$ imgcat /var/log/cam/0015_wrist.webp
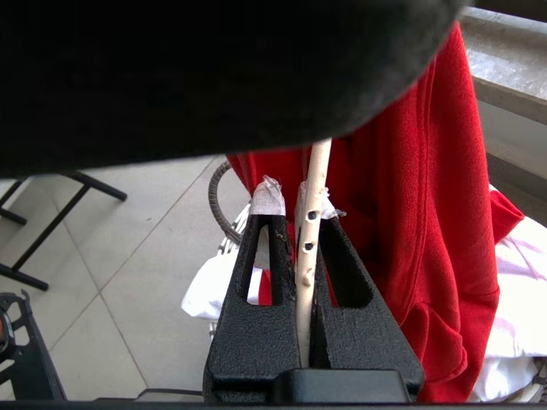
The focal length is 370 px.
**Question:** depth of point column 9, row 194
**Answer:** Approximately 134 centimetres.

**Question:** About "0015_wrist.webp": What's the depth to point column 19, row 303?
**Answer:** Approximately 54 centimetres.

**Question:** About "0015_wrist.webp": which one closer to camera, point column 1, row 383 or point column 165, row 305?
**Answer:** Point column 1, row 383.

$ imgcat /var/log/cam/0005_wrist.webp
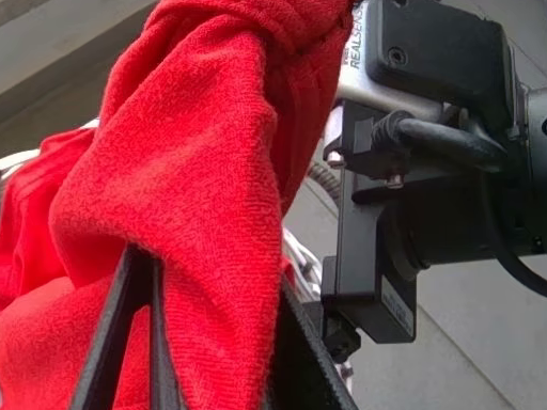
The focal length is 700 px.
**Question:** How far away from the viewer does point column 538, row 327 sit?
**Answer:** Approximately 117 centimetres.

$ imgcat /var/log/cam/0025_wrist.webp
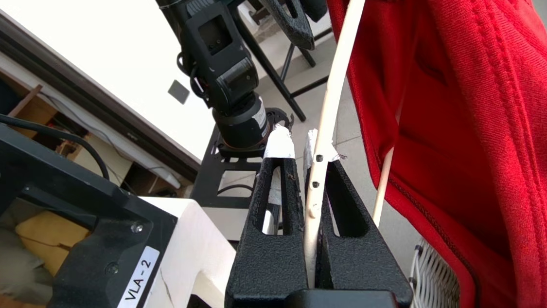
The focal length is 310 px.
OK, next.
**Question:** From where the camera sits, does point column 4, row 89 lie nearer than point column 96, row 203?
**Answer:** No.

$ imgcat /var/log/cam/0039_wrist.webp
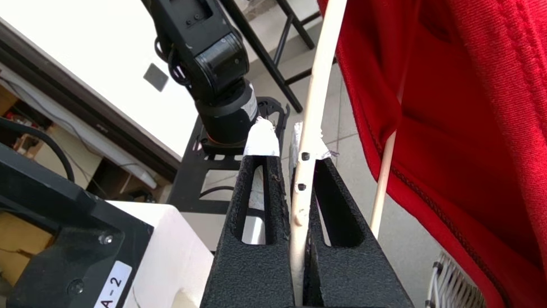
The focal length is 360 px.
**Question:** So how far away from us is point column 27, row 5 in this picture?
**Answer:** Approximately 105 centimetres.

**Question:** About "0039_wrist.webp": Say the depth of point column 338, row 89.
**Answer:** Approximately 131 centimetres.

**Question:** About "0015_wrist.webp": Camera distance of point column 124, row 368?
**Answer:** Approximately 94 centimetres.

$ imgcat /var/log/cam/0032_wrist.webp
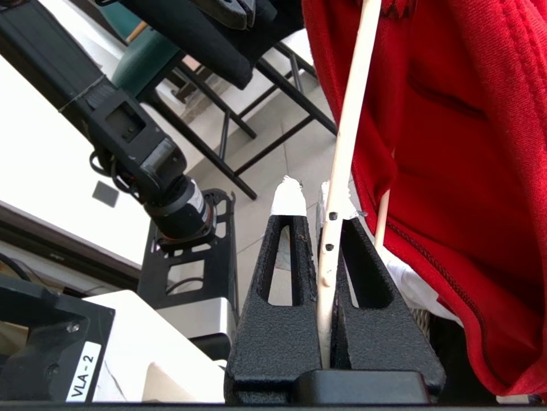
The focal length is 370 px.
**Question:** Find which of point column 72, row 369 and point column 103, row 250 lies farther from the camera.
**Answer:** Point column 103, row 250.

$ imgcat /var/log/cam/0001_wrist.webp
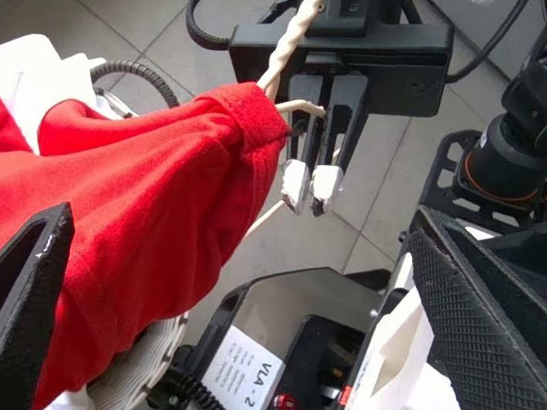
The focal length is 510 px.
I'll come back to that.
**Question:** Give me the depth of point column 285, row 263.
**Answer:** Approximately 105 centimetres.

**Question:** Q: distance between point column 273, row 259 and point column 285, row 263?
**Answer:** Approximately 3 centimetres.

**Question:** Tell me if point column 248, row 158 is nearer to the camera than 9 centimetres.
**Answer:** No.

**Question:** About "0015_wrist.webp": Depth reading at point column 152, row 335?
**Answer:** Approximately 94 centimetres.

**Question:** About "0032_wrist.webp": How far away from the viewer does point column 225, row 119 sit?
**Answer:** Approximately 148 centimetres.

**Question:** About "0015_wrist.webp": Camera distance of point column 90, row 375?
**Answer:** Approximately 98 centimetres.

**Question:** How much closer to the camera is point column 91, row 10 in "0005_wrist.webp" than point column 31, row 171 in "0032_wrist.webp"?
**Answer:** 44 centimetres.

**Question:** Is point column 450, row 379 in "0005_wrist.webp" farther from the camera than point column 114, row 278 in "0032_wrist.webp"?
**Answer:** No.

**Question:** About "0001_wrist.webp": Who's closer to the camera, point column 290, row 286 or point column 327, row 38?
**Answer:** Point column 327, row 38.

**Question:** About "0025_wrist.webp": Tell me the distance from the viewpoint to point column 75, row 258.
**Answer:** Approximately 20 centimetres.

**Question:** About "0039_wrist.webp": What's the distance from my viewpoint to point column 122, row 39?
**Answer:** Approximately 131 centimetres.

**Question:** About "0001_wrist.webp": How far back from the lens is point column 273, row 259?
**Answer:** Approximately 104 centimetres.

